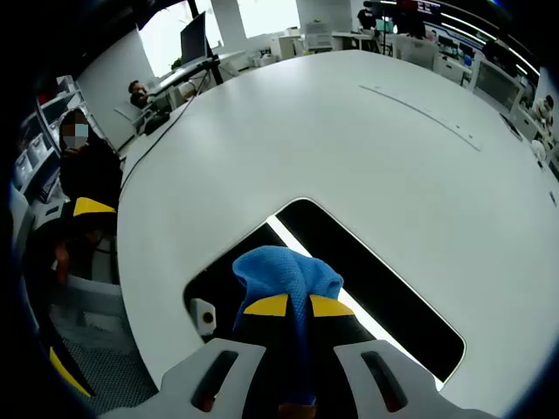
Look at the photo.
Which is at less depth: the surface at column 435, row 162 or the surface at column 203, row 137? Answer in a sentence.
The surface at column 435, row 162 is closer.
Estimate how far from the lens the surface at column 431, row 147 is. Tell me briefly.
Approximately 19.9 cm.
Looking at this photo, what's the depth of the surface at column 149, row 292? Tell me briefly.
Around 15.2 cm.
